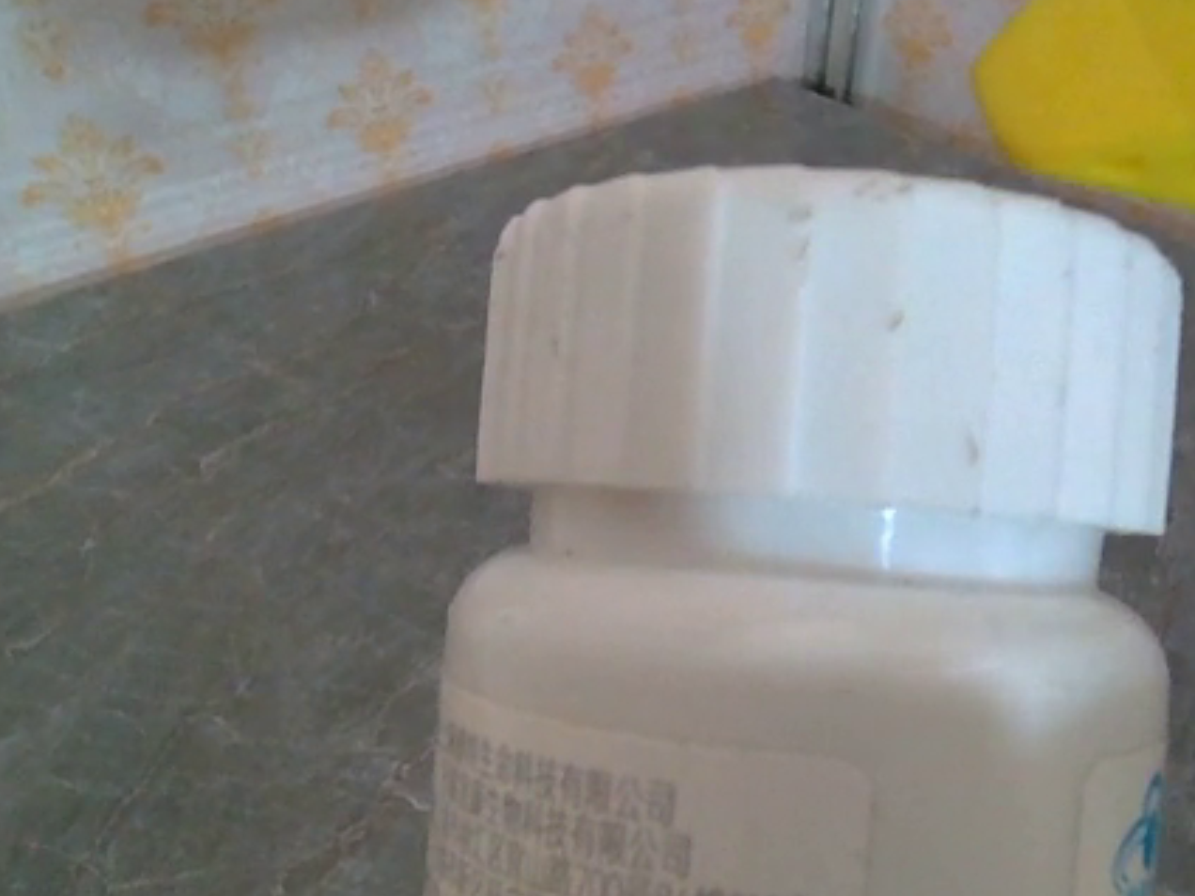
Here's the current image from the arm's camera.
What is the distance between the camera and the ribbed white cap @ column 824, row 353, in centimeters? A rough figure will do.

5 centimeters

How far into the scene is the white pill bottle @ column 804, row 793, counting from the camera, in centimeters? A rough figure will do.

5 centimeters

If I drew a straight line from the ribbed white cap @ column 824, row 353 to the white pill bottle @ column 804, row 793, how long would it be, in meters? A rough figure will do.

0.02 meters

